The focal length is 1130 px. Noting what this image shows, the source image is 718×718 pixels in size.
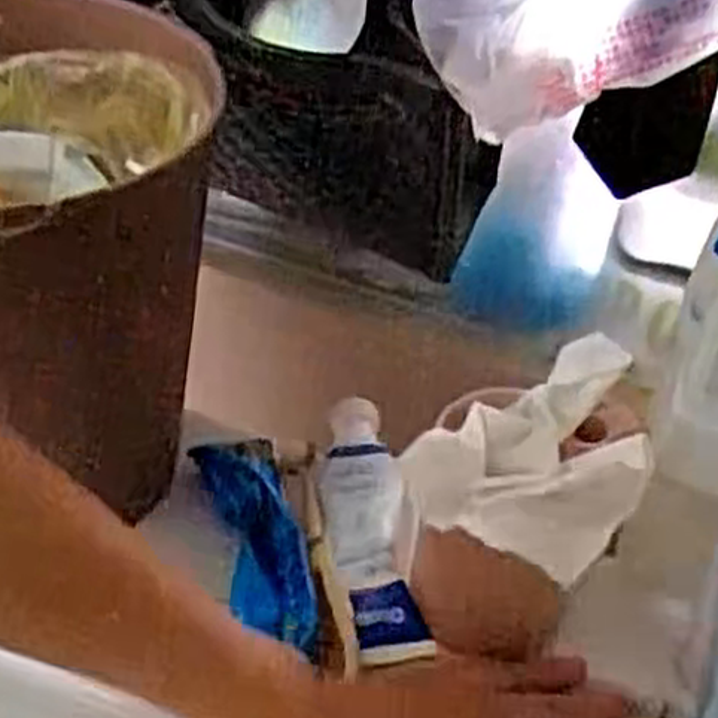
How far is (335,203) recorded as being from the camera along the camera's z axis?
647mm

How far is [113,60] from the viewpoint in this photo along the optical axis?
0.515m

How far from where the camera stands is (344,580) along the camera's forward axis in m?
0.582

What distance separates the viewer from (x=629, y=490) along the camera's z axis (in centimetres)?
49.5

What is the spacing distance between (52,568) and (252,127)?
0.303 metres

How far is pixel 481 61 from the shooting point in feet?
1.573

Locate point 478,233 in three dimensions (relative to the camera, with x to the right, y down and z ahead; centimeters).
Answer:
(7.9, -8.3, 74.5)

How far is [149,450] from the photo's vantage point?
535mm

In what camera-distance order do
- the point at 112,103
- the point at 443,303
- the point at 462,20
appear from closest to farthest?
the point at 462,20 → the point at 112,103 → the point at 443,303

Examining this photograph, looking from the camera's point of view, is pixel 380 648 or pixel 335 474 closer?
pixel 380 648

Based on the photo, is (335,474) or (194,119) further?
(335,474)

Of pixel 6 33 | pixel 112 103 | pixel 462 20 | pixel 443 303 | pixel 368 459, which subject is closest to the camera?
pixel 462 20

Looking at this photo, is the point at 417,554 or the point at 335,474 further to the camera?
the point at 335,474

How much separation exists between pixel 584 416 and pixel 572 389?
0.017 metres

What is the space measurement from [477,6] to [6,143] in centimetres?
19.4

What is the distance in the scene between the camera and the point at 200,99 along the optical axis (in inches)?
19.91

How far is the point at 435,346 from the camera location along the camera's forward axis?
0.820 m

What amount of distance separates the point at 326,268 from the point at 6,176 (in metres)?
0.409

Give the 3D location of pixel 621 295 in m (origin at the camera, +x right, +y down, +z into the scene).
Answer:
(0.168, -0.041, 0.727)

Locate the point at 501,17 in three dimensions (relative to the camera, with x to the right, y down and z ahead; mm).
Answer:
(58, -139, 451)

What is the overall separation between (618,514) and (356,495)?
0.599 ft

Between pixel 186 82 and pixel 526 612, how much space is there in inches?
11.85

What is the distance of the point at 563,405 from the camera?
532 millimetres
